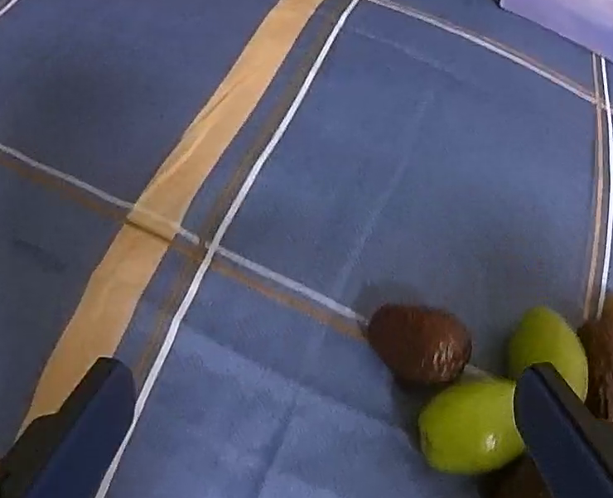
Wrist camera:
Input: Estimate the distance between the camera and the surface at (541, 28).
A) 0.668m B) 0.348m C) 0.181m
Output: B
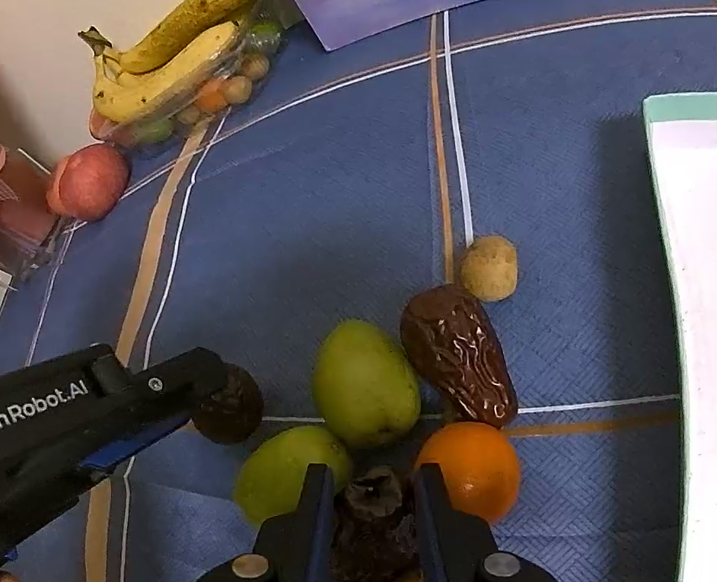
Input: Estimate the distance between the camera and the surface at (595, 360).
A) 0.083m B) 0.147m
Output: B
